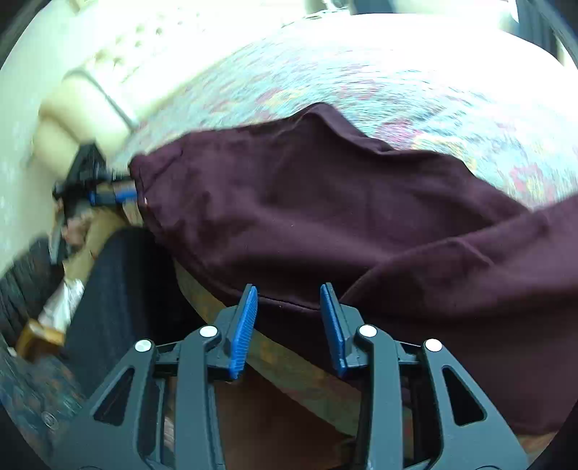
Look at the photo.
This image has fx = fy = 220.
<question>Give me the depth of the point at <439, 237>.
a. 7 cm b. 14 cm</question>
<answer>b</answer>
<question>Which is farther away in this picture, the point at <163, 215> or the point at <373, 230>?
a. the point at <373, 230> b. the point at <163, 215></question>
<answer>b</answer>
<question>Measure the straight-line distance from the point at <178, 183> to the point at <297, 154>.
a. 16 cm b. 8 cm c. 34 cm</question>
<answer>a</answer>
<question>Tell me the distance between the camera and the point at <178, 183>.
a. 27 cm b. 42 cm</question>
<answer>a</answer>
